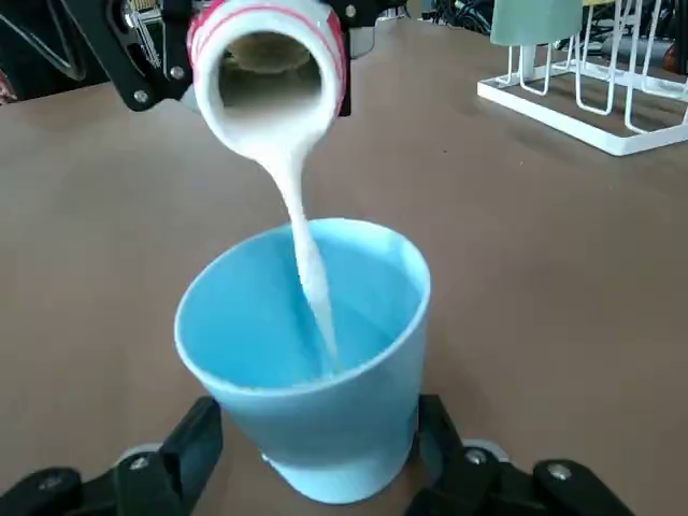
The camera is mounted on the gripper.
Out of the spot at (37,278) and the blue ceramic cup located at (311,366), which is closer in? Reply in plain English. Answer: The blue ceramic cup located at (311,366) is nearer the lens.
Depth of the spot at (254,20) from the viewer? Round it. Reply in plain English. Answer: Approximately 0.10 m.
Is the distance from the camera to the spot at (30,419) smaller than the distance from the camera to the spot at (418,198)? (yes/no) Answer: Yes
Estimate depth: the spot at (271,208). Round it. Reply in plain English. Answer: Around 0.35 m.
At what distance from the camera does the spot at (103,240) appear? Round it. Reply in plain English. Answer: Somewhere near 0.35 m.
What distance separates the spot at (633,189) from the camera? Round it. Reply in plain English. Answer: Depth: 0.29 m.
